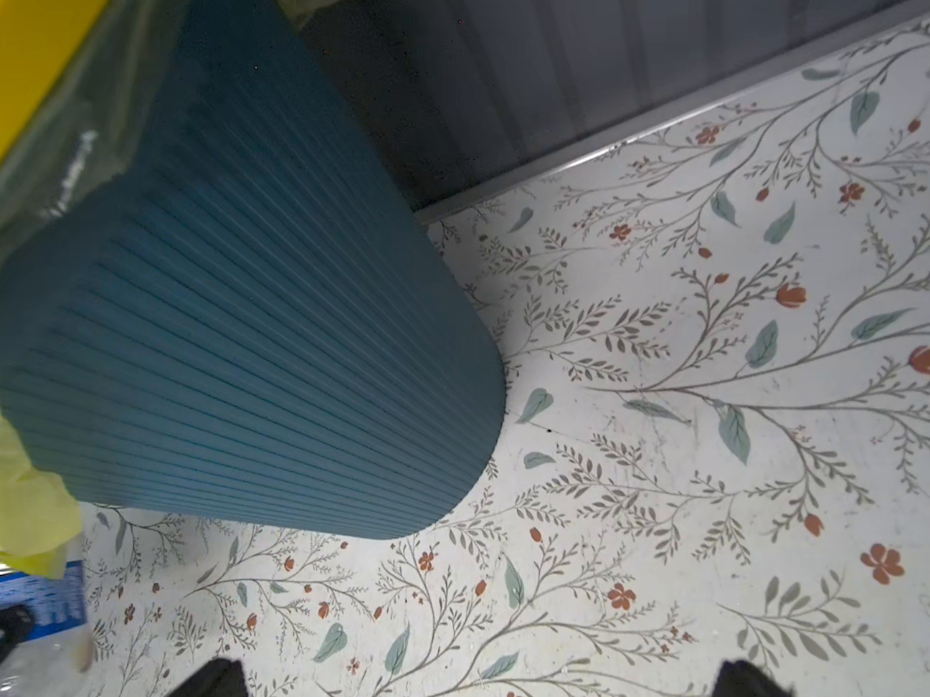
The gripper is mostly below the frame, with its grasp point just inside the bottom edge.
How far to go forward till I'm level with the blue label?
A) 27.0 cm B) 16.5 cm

B

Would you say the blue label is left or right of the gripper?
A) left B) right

A

